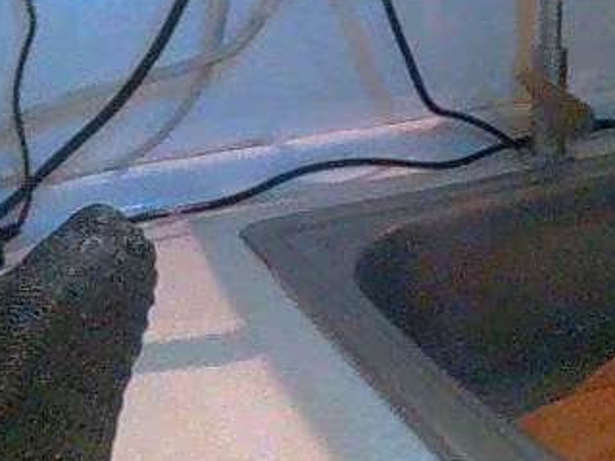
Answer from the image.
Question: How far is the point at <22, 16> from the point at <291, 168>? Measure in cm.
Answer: Estimated: 21.5 cm.

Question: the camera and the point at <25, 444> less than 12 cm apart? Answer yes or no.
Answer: yes

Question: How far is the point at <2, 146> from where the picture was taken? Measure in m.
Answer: The camera is 0.506 m from the point at <2, 146>.

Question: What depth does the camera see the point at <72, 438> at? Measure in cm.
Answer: That's 7.8 cm.

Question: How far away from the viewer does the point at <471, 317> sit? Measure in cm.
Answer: I'd estimate 55.7 cm.

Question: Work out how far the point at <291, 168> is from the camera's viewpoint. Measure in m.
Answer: Roughly 0.590 m from the viewpoint.

